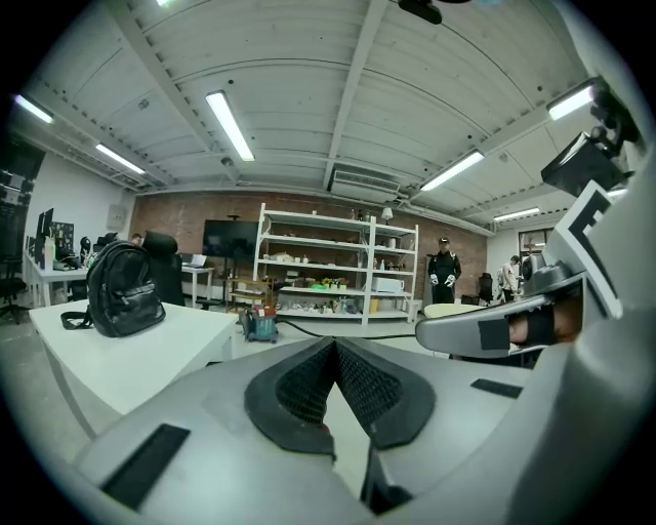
Give an estimate of the distance between pixel (391, 202) and pixel (329, 185).
[A] 7.4 ft [B] 4.8 ft
Answer: [B] 4.8 ft
Does the gap between the lens and pixel (256, 333) exceed 10 ft?
[A] No [B] Yes
Answer: [A] No
Tell me whether pixel (242, 176) is closer to the camera than pixel (458, 210).
[A] Yes [B] No
Answer: [A] Yes
Does pixel (220, 155) appear deeper in the image than pixel (329, 185)?
[A] Yes [B] No
Answer: [B] No
What's the camera depth reading for pixel (433, 170)?
[A] 4.3 ft [B] 7.4 ft
Answer: [B] 7.4 ft
how far apart pixel (242, 176) and pixel (256, 333)
[A] 36.4 ft [B] 19.7 ft [C] 10.7 ft
Answer: [C] 10.7 ft
How far from the camera would you say pixel (391, 202) is?
[A] 37.5 ft [B] 5.9 ft [C] 10.9 ft [D] 20.2 ft
Answer: [C] 10.9 ft
